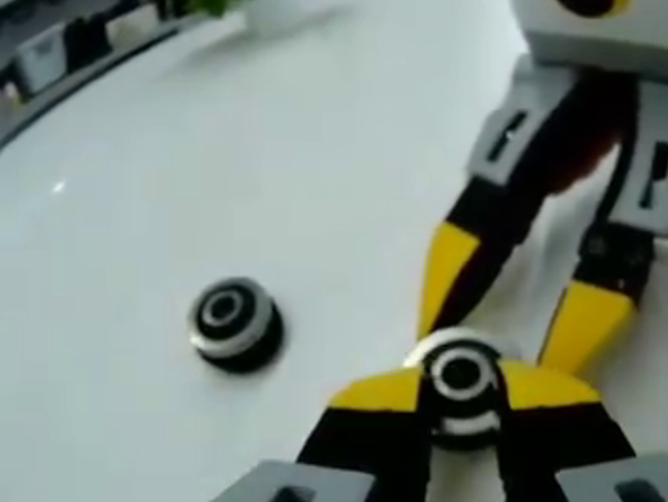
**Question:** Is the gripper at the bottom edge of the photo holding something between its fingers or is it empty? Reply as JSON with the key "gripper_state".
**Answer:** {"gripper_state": "holding something"}

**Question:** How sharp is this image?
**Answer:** Rather soft and blurry

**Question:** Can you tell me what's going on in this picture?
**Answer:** Two robot grippers with yellow-tipped black fingers meet at a round black and silver part above a white table, where a similar part sits on its own.

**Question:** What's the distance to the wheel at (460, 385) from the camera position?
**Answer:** Roughly 4.7 inches from the viewpoint.

